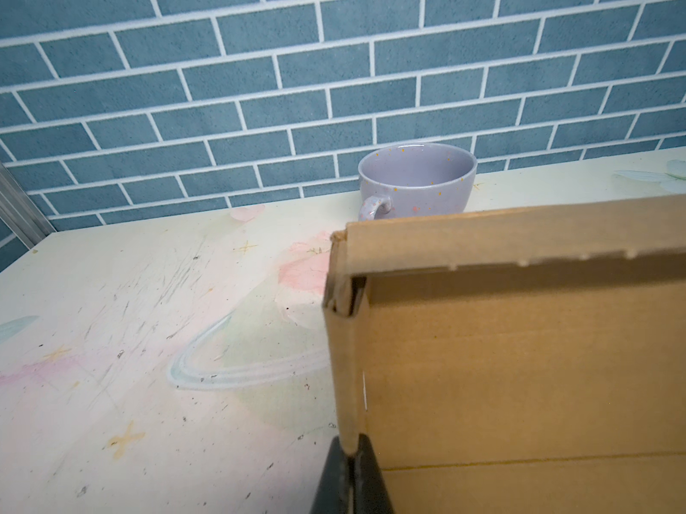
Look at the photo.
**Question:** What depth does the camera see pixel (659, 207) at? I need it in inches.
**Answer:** 3.2 inches

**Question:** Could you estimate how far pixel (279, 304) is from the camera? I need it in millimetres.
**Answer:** 281 millimetres

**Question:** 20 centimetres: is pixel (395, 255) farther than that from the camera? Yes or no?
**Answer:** no

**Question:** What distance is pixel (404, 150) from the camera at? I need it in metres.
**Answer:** 0.353 metres

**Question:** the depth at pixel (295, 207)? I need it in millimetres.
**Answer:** 442 millimetres

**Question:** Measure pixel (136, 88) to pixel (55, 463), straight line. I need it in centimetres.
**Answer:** 41.3 centimetres

